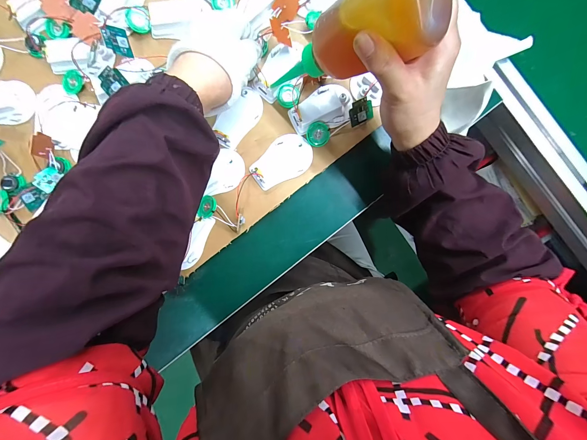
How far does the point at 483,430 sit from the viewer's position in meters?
0.156

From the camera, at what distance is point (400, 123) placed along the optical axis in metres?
0.224

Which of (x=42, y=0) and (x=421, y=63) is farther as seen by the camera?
(x=42, y=0)

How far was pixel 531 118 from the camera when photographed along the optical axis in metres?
0.331

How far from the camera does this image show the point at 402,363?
194mm

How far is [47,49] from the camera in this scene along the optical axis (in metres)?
0.304

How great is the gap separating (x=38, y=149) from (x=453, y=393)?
467mm

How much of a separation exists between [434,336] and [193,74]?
28.9 centimetres

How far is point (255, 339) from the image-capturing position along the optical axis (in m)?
0.221

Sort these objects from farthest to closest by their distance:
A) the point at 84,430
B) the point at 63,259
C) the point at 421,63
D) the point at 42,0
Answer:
the point at 42,0 > the point at 421,63 > the point at 63,259 > the point at 84,430

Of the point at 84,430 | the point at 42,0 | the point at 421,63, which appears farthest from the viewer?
the point at 42,0

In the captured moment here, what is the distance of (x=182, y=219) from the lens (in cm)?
24.3

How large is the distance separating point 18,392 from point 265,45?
0.382 metres

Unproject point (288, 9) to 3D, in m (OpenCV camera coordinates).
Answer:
(-0.006, -0.259, 0.311)

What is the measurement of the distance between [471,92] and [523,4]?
0.345m

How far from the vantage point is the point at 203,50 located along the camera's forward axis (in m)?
0.214

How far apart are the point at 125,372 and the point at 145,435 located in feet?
0.130

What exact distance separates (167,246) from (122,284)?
51mm

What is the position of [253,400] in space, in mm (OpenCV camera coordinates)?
(-28, 128, 180)

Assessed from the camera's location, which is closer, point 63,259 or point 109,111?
point 63,259

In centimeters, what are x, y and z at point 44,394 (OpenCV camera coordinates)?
(-13.5, 9.5, 13.7)

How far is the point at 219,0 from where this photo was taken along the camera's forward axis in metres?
0.313

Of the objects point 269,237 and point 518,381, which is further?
point 269,237
